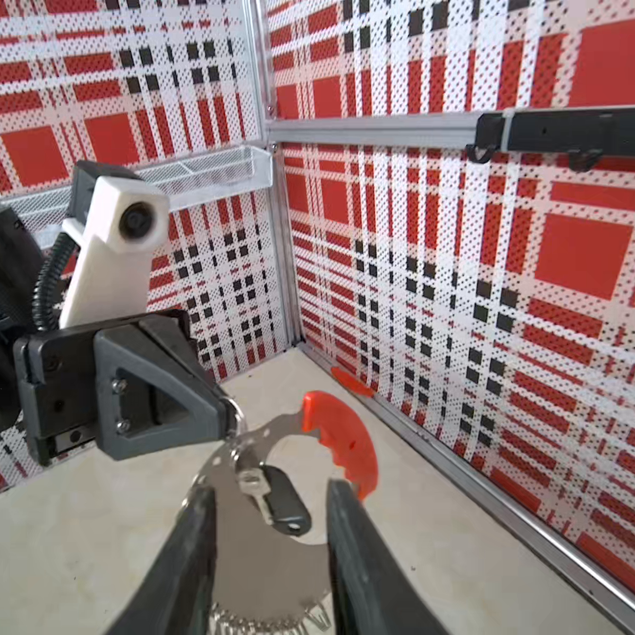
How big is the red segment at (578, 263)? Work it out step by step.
Real size ~ 6.5 cm
Opposite edges: (572, 288), (590, 220)
Size in the image = sqrt((590 - 572)**2 + (288 - 220)**2) = 70 px
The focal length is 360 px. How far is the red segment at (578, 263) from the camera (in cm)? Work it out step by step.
Distance = focal length * real size / size in the image = 360 * 6.5 / 70 = 33.4 cm
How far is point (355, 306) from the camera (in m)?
0.696
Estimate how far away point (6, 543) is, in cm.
55.0
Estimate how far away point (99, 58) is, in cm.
54.3
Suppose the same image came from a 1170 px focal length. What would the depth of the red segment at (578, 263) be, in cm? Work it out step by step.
Distance = focal length * real size / size in the image = 1170 * 6.5 / 70 = 108.6 cm
